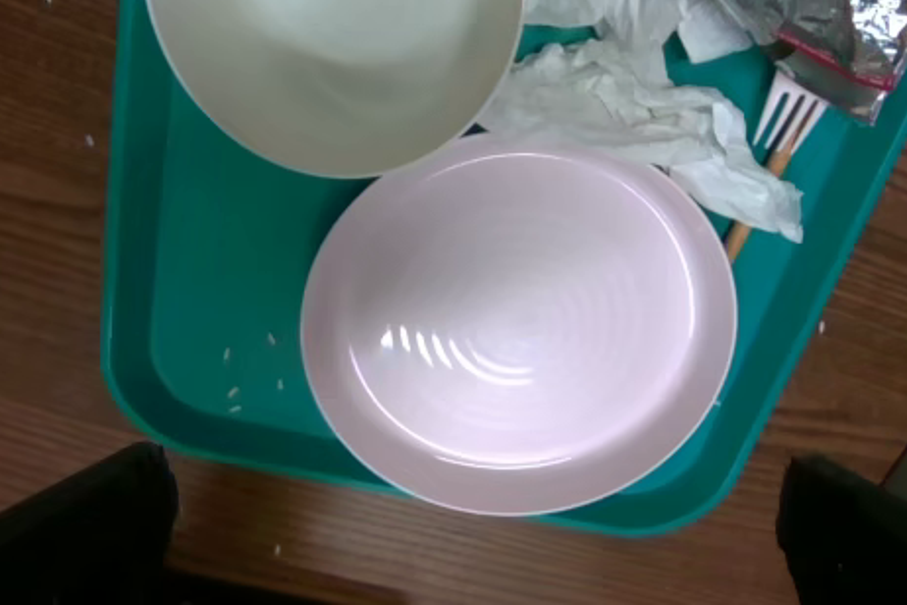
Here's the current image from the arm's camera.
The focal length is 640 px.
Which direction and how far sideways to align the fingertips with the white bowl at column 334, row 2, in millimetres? 53 millimetres to the left
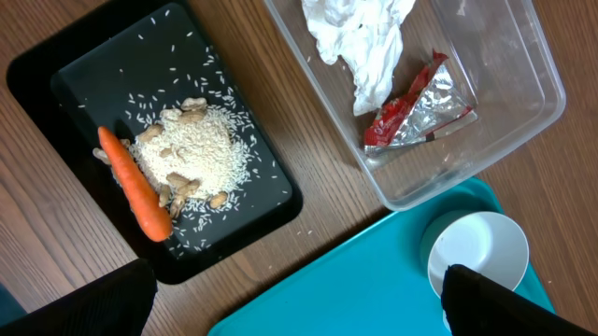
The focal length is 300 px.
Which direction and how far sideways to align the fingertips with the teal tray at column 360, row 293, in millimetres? 77 millimetres to the right
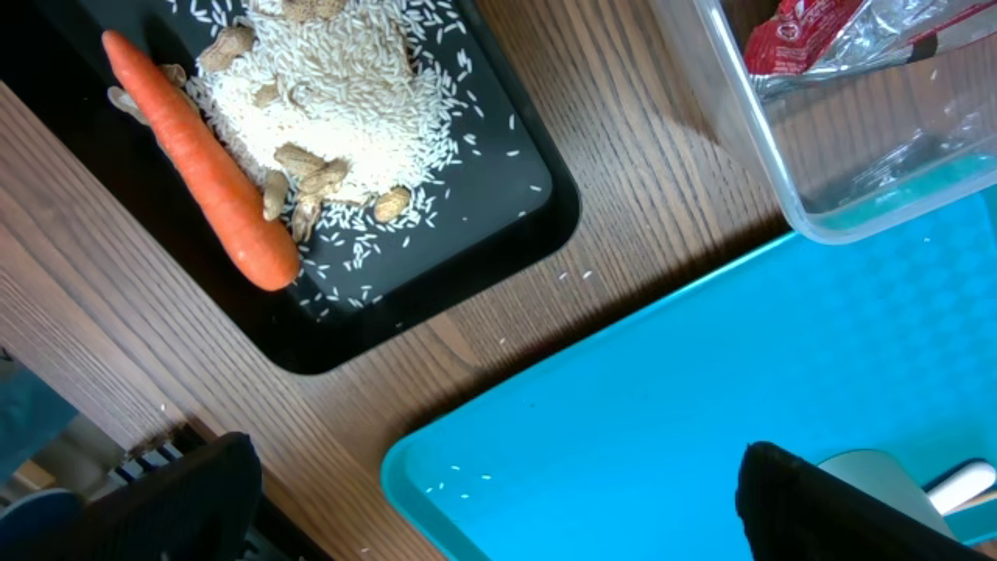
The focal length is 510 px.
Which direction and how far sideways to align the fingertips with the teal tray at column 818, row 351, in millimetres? 198 millimetres to the right
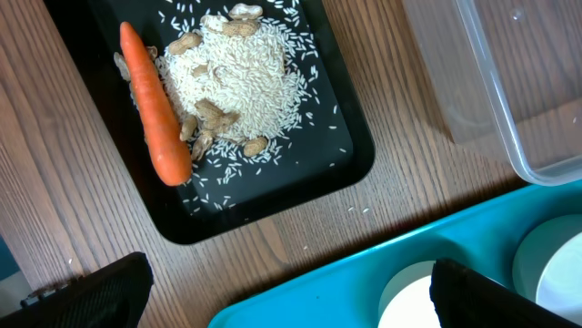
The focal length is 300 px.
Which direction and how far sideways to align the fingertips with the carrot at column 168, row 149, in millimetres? 100 millimetres to the left
